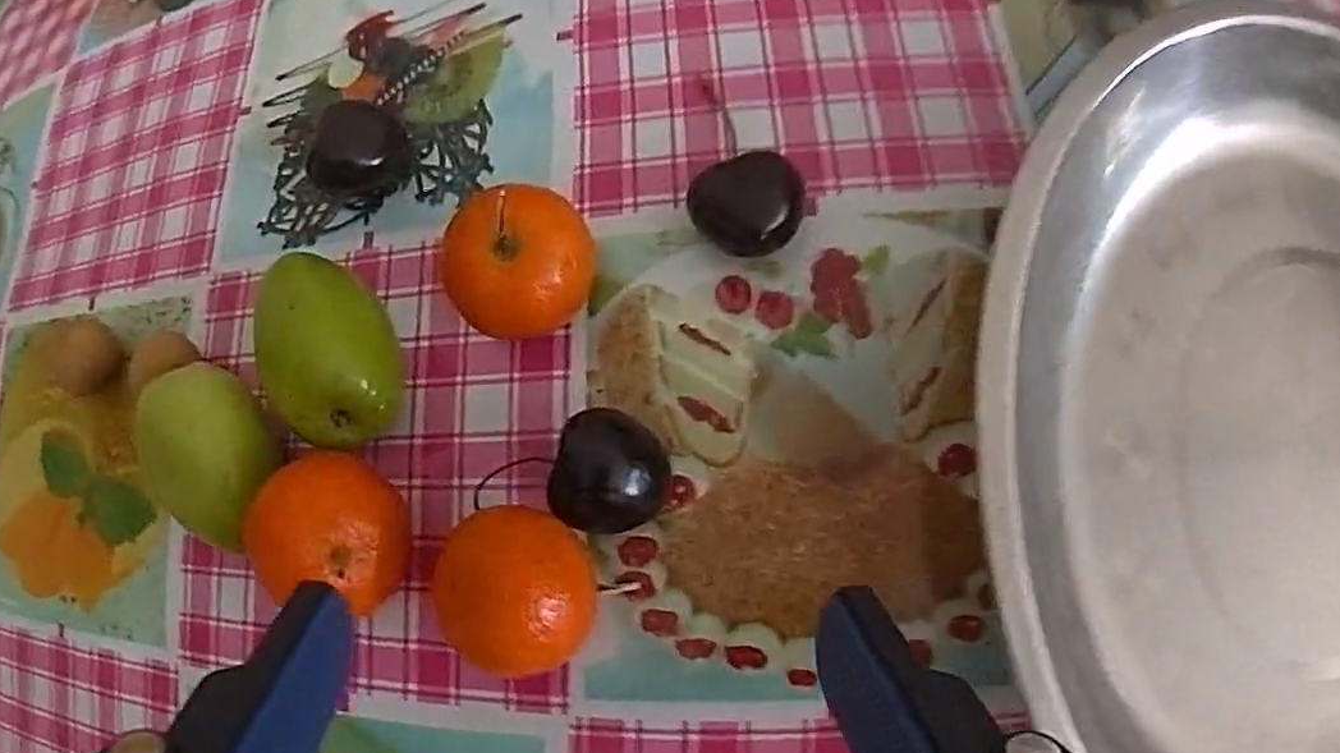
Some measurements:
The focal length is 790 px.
How wide is the orange at (x=514, y=581) from the gripper's point of view? Round it.
=> approximately 3 centimetres
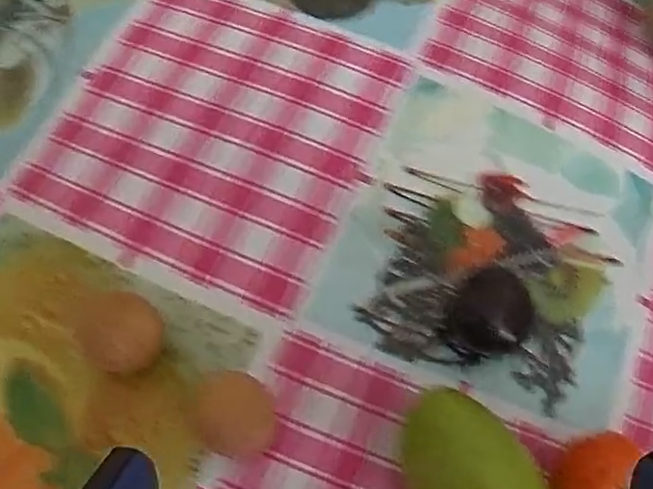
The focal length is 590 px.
How wide is the dark cherry at (x=491, y=317) from the gripper's point of view? Round it.
=> approximately 3 centimetres
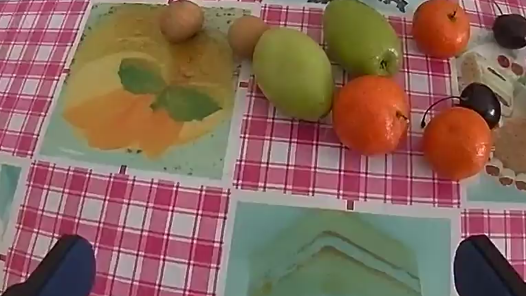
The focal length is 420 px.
How wide is the green fruit at (x=292, y=68) from the gripper's point of view? Round it.
=> approximately 4 centimetres
